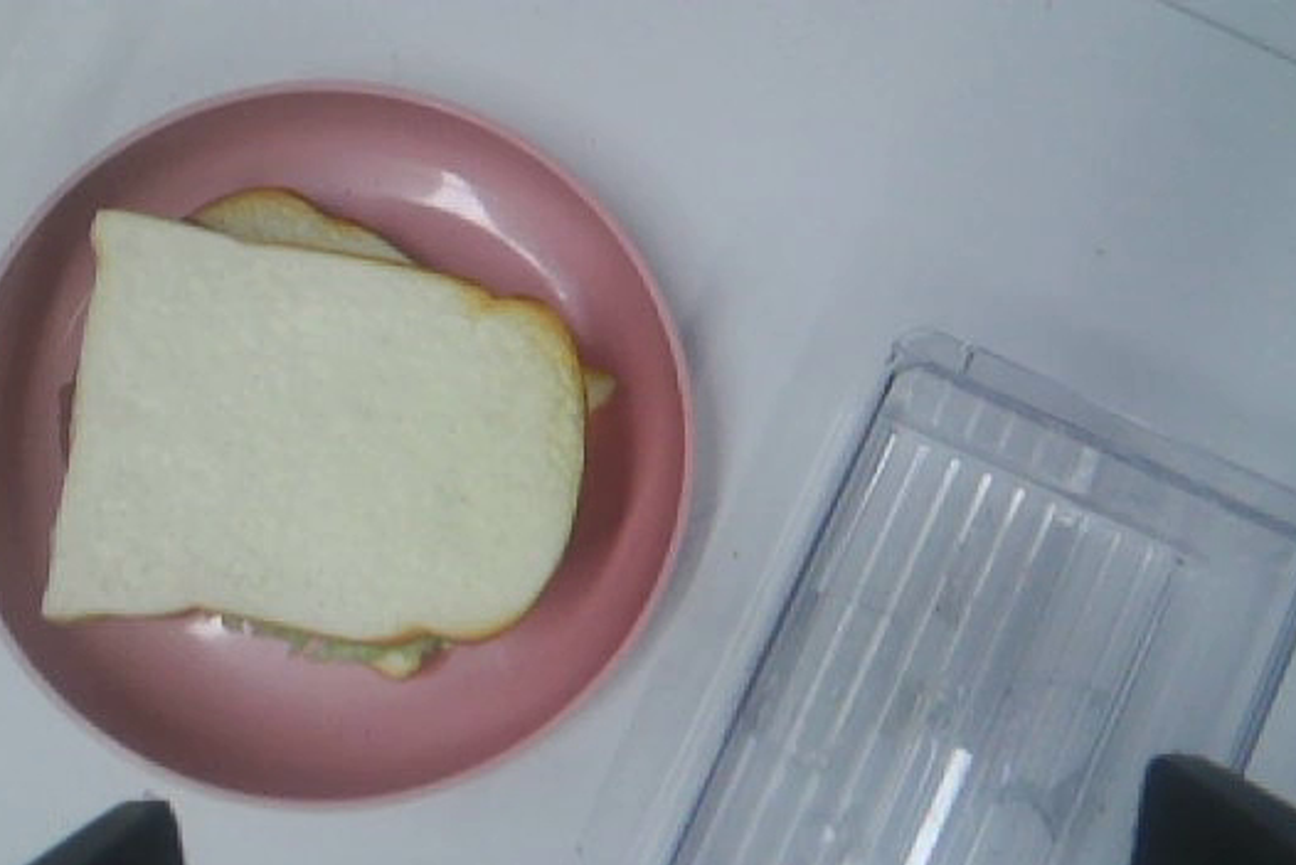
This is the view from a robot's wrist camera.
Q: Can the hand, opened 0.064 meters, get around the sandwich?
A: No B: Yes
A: A: No
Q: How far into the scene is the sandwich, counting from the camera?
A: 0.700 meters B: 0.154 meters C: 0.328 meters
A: C: 0.328 meters
